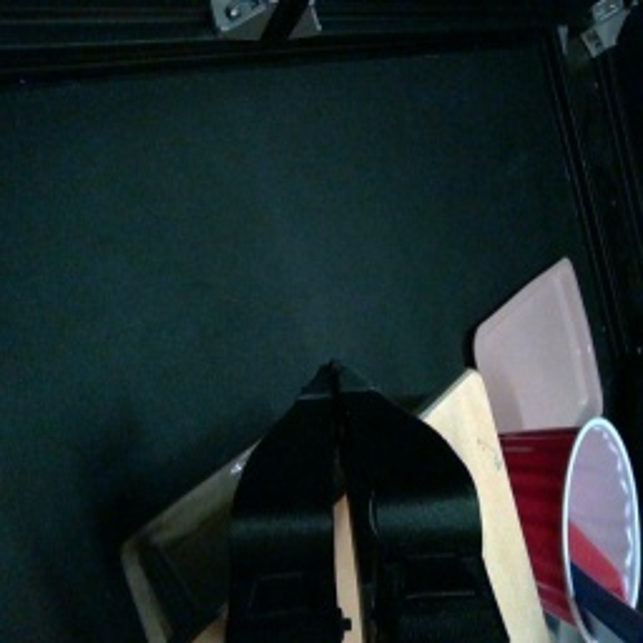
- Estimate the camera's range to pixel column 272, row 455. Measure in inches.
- 3.4 inches
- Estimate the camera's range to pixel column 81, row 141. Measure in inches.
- 7.6 inches
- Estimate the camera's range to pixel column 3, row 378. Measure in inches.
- 6.7 inches
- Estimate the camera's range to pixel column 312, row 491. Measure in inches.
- 3.0 inches
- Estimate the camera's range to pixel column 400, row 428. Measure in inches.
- 3.7 inches
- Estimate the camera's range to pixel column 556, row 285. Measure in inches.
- 16.9 inches
